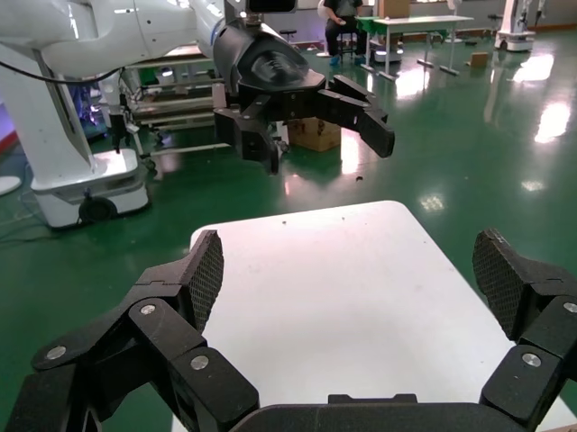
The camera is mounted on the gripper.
### Next, the distance between the desk @ 342,278 and the surface at 376,310. Answer in m.
I'd say 0.10 meters.

### Quick check: how far is the surface at 104,300 from the surface at 440,324? Answer in m.
Roughly 1.47 meters.

### 0.8 meters: is the surface at 76,295 farther than that from the camera?
yes

### What distance is the desk @ 342,278 from the camera at? Answer in m.
Estimated at 0.78 meters.

### So how far away from us is the surface at 50,310 in this picture? Answer in m.
The camera is 1.67 meters from the surface at 50,310.

### From the camera, how far is the surface at 310,126? Answer in m.
I'd say 2.79 meters.

### From the camera, how far is the surface at 104,300? Answer in m.
The camera is 1.70 meters from the surface at 104,300.

### Give me the depth of the surface at 387,319. Answer in m.
Close to 0.68 meters.

